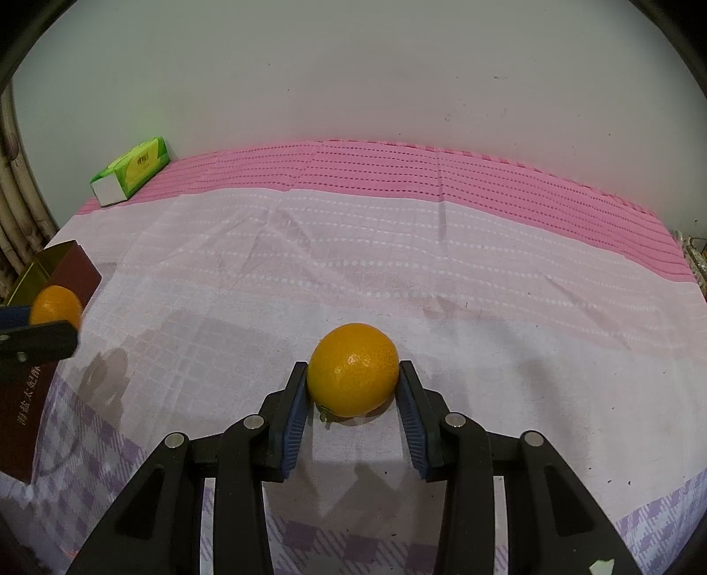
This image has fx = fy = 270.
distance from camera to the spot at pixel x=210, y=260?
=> Around 185 millimetres.
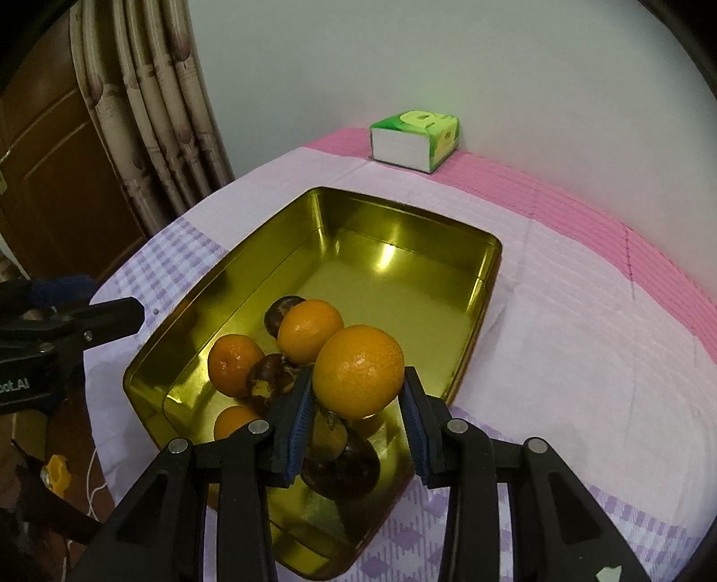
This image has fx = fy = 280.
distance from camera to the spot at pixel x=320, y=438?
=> Around 109 millimetres.
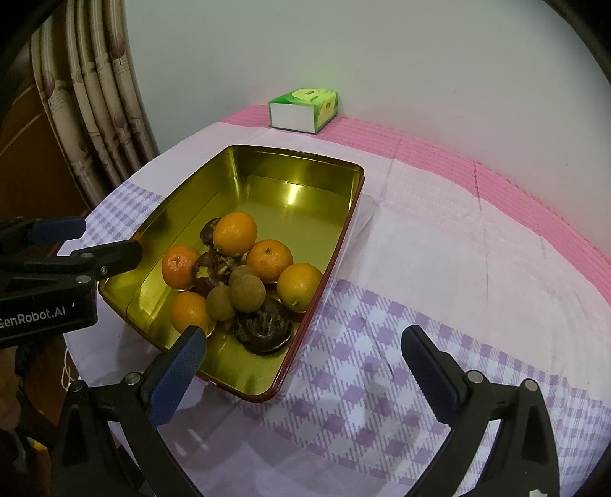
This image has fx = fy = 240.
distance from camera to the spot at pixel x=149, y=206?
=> Around 271 millimetres.
